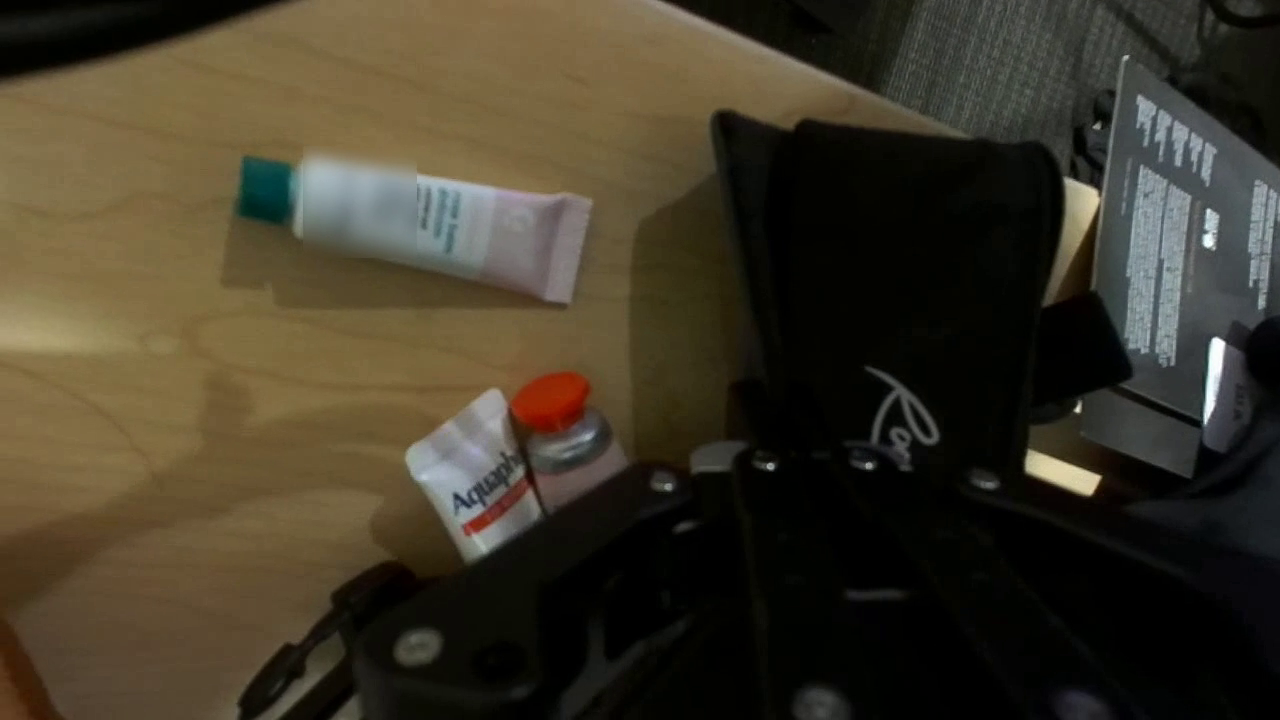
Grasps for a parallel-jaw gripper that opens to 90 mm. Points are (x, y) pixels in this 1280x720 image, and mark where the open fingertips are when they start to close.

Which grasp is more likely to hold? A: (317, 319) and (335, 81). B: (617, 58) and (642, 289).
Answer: A

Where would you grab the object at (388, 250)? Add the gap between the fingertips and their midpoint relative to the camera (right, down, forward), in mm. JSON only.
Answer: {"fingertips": [[359, 356], [462, 71]], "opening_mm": 61, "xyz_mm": [-48, -30, 149]}

